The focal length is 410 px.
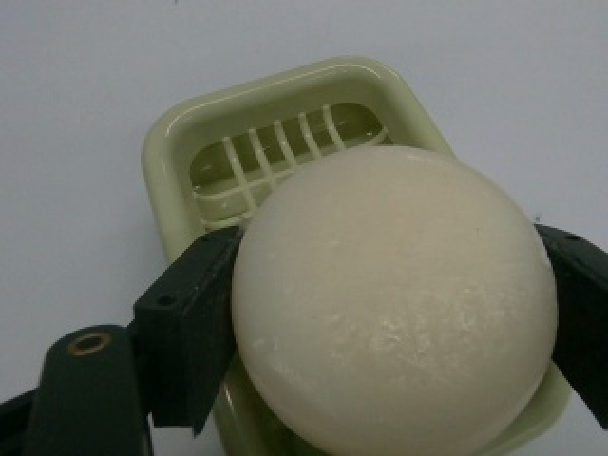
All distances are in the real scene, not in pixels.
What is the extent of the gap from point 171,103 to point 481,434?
15.8cm

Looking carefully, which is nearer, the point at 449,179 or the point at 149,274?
the point at 449,179

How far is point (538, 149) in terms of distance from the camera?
0.509 feet

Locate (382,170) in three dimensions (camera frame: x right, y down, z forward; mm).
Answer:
(16, -12, 81)

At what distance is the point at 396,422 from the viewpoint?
2.47 inches

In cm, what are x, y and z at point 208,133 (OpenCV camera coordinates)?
(-3.0, -3.0, 13.4)

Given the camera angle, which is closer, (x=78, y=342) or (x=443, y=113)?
(x=78, y=342)

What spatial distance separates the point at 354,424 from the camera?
6.4 cm

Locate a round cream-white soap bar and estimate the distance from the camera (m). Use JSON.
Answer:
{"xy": [396, 304], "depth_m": 0.068}

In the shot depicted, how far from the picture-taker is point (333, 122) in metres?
0.143

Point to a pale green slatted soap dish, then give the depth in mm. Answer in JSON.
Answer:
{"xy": [253, 122], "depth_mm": 136}

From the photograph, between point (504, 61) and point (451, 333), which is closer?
point (451, 333)

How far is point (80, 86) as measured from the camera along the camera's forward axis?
17.6 cm

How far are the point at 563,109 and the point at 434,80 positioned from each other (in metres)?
0.055

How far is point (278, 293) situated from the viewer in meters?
0.074

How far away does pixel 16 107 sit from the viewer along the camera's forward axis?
173 mm

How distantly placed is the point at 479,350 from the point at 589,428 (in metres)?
0.085

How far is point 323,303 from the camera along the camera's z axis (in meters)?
0.070

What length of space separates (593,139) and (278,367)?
0.160 m
